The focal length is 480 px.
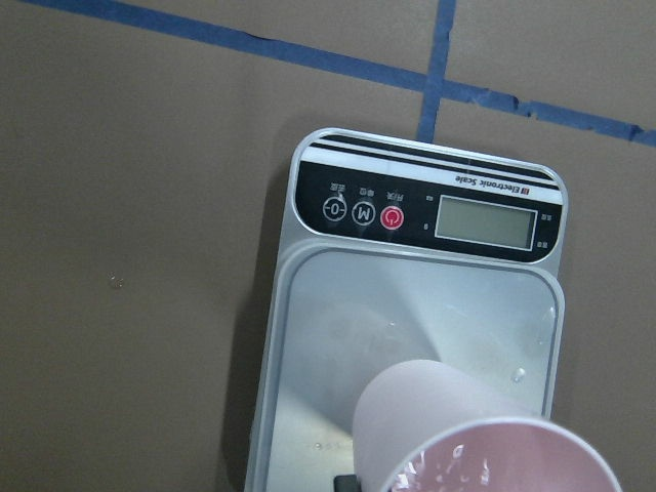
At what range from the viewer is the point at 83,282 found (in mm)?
236

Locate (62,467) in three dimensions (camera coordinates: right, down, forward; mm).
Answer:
(-134, 110, 239)

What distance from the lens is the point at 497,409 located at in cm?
17.6

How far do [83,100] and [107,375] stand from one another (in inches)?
5.37

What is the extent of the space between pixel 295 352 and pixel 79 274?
0.115m

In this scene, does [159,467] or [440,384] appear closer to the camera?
[440,384]

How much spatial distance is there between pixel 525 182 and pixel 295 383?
0.155m

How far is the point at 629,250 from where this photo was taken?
284 millimetres

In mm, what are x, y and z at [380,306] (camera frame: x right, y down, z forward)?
(25, 27, 223)

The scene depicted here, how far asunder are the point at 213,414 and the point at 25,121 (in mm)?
172

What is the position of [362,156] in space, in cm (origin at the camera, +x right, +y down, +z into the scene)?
(1.7, -4.5, 23.4)

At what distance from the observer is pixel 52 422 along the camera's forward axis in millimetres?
237

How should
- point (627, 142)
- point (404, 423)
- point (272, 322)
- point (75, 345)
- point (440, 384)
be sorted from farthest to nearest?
point (627, 142), point (75, 345), point (272, 322), point (440, 384), point (404, 423)

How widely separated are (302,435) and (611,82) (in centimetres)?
26.1

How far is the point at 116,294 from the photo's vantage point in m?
0.239

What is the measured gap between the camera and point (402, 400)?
0.182 metres

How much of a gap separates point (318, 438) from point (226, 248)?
10.4 cm

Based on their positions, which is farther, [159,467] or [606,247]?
[606,247]

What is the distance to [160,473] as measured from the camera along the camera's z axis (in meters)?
0.246

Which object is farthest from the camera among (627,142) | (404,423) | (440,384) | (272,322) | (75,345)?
(627,142)

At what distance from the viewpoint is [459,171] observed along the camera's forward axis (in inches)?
9.55

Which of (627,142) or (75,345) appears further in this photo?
(627,142)

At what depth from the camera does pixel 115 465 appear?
0.796 feet
